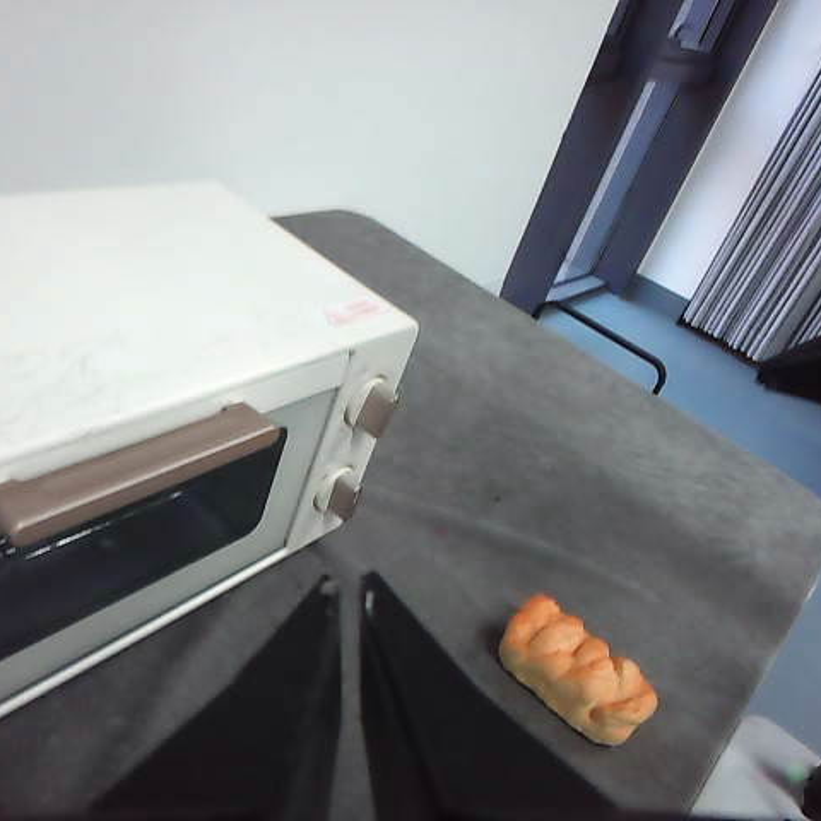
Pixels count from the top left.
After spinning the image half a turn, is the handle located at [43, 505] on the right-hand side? Yes
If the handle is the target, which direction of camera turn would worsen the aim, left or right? Right
